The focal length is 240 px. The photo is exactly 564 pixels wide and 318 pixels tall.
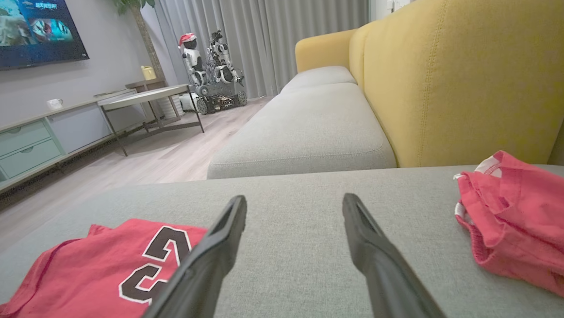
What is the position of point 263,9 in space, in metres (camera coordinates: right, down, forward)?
(-0.246, -2.033, 3.476)

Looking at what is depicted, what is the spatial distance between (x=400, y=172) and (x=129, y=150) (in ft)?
8.356

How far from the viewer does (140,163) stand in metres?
1.953

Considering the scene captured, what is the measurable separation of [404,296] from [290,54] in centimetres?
390.2

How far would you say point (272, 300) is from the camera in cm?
22.7

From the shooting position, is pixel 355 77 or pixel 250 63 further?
pixel 250 63

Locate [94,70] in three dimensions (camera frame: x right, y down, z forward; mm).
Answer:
(-1967, -927, 2619)

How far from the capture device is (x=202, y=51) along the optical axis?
3786mm

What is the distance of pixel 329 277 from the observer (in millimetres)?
238

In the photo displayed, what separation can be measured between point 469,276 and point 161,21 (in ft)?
15.034

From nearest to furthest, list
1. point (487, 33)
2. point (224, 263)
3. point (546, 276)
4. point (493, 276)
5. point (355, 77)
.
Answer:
point (224, 263), point (546, 276), point (493, 276), point (487, 33), point (355, 77)

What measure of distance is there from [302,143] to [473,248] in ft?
1.704

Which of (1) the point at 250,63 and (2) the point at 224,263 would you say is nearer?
(2) the point at 224,263

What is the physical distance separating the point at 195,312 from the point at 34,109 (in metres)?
2.889

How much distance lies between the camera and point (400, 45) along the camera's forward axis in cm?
63.6

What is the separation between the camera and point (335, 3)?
3.283 m

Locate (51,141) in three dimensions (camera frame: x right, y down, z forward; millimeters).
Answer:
(-1796, -139, 1885)

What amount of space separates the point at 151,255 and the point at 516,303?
362 mm

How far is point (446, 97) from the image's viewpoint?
1.596 feet

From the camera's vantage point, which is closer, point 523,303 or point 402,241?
point 523,303

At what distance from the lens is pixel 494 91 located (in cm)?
45.6

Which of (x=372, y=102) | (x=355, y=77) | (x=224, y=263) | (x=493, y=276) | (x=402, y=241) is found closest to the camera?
(x=224, y=263)

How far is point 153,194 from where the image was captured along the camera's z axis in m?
0.520
